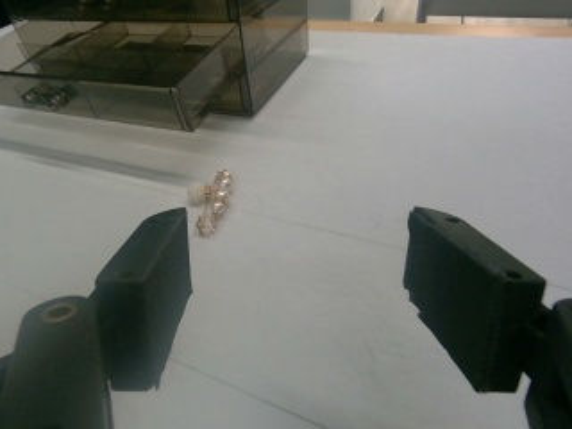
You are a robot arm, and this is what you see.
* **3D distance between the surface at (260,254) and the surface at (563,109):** 0.234 m
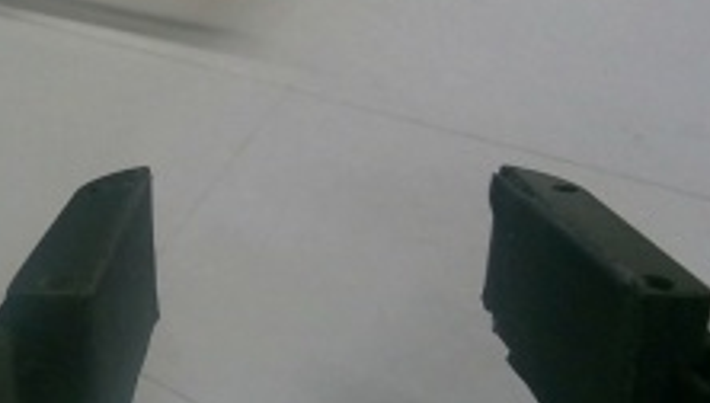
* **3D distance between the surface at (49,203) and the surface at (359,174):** 0.085 m
